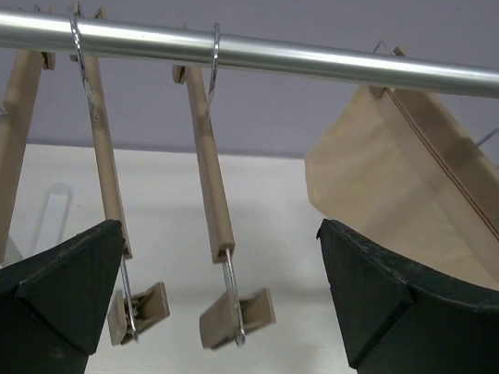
I need the approach-axis distance from the fingertips to the beige fabric @ (395, 171). Answer in m. -> 0.185 metres.
Forward gap along the approach axis between gripper tips and the hook @ (76, 32) in m? -> 0.092 metres.
What direction, left or right, puts the gripper in line with the beige fabric @ (395, 171)? -> Right.
